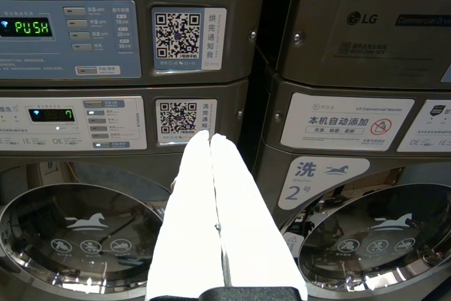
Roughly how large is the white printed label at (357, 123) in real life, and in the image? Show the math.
True span ≈ 19.1 cm
Edges: (286, 119), (400, 126)
Span in the image = √((400 − 286)² + (126 − 119)²) = 114 px
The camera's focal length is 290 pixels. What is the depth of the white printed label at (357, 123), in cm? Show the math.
Distance = focal length × true span / span in the image = 290 × 19.1 / 114 = 48.6 cm
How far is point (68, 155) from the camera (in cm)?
52.4
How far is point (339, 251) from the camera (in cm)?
76.2
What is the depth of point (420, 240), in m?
0.74
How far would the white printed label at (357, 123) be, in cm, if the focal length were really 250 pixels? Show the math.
Distance = focal length × true span / span in the image = 250 × 19.1 / 114 = 41.9 cm
